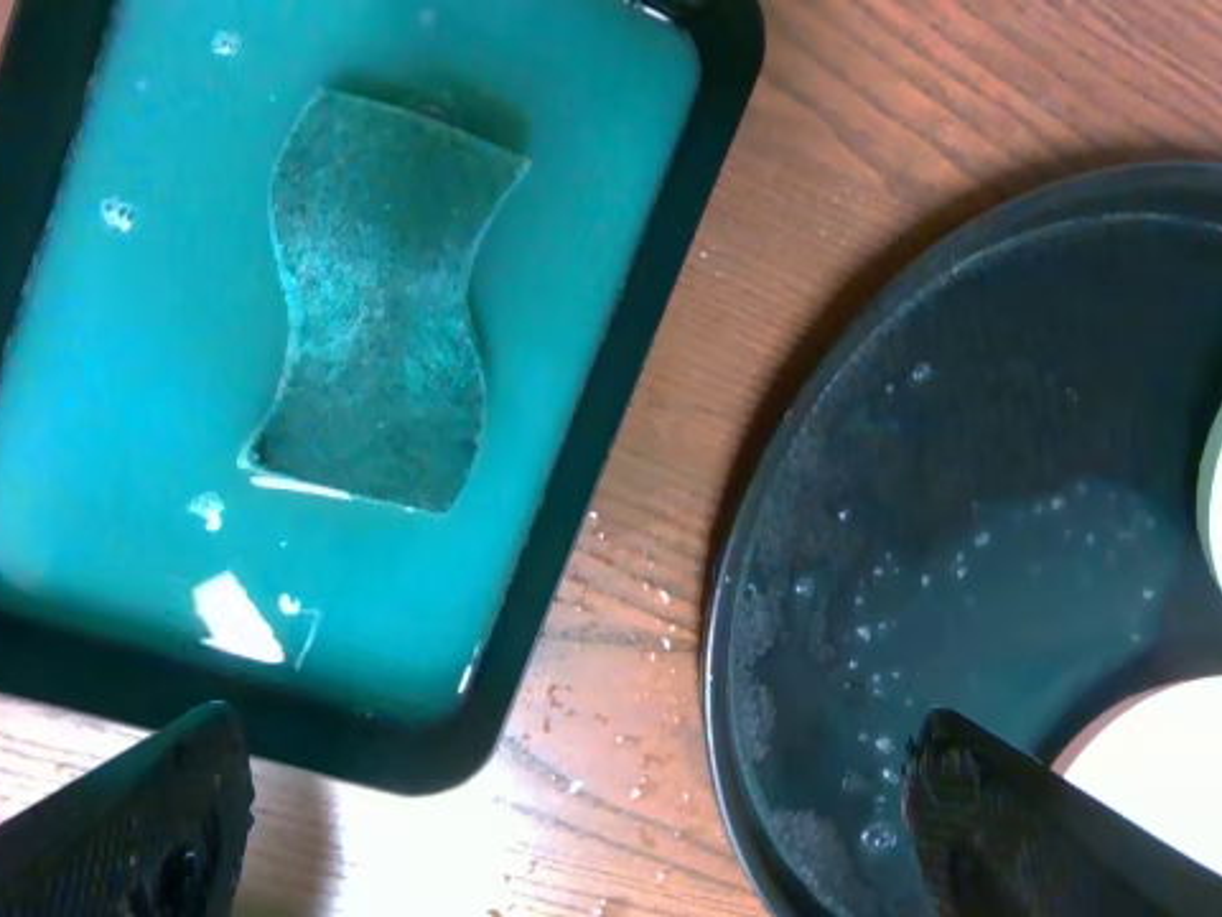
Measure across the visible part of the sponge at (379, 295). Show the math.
Physical span: about 11.9 cm
Edge pixels: (344, 496), (412, 107)
Apparent span = sqrt((412 - 344)^2 + (496 - 107)^2) = 395 px
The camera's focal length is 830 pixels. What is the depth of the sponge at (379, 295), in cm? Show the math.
Depth = focal length * physical span / apparent span = 830 * 11.9 / 395 = 25.0 cm
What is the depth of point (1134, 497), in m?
0.334
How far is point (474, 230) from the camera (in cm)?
26.1
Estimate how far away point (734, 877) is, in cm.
33.3
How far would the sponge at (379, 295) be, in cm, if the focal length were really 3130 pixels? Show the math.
Depth = focal length * physical span / apparent span = 3130 * 11.9 / 395 = 94.3 cm
